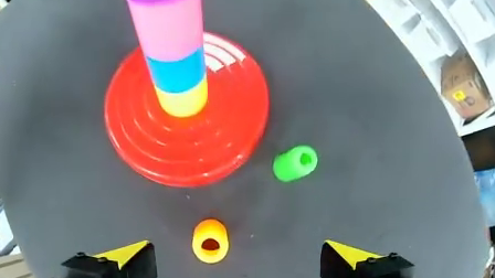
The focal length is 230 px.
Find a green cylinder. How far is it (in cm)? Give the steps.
Pixel: (295, 163)
Edges: (288, 150), (302, 177)
Span in the image = √((302 - 288)² + (177 - 150)²) = 30 px
True span ≈ 2.5 cm
Distance = focal length · true span / span in the image = 230 · 2.5 / 30 = 19.2 cm
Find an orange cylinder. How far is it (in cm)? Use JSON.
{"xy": [211, 238], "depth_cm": 17.6}
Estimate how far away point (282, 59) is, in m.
0.255
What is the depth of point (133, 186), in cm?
21.3
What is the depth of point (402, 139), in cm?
26.4
